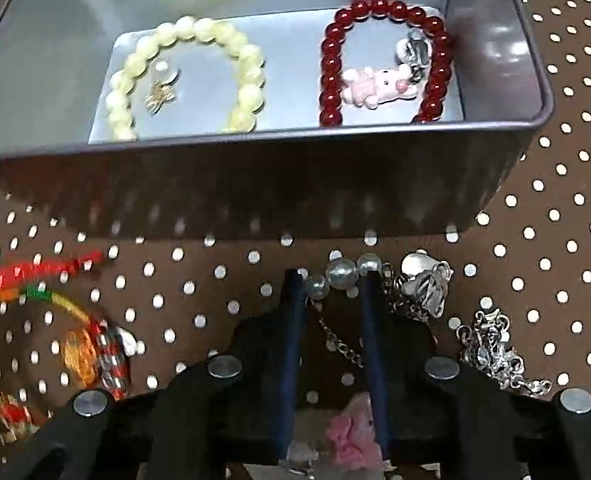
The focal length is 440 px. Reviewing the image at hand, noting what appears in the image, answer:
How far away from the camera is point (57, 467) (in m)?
0.060

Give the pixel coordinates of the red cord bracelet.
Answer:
[47, 337]

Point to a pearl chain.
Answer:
(341, 273)

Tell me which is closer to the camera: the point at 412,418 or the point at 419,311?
the point at 412,418

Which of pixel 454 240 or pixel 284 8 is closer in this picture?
pixel 454 240

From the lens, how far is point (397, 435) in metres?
0.069

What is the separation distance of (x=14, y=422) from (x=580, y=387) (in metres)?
0.200

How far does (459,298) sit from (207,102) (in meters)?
0.110

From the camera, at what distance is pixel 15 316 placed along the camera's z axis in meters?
0.147

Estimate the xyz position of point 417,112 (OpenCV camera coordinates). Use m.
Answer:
(0.041, -0.043, 0.140)

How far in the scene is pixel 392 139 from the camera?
2.89 inches

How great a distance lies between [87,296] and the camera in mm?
144

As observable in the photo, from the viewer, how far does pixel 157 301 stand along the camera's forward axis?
14.0 cm

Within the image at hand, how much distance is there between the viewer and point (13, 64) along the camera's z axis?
10.7 cm

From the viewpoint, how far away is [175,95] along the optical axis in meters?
0.156

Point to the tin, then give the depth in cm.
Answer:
[203,203], 10.8 cm

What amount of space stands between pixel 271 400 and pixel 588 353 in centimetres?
10.3

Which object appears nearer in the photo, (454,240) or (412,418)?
(412,418)

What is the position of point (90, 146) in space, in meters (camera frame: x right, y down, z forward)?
(-0.042, -0.018, 0.080)

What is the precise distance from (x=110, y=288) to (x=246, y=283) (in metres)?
0.050
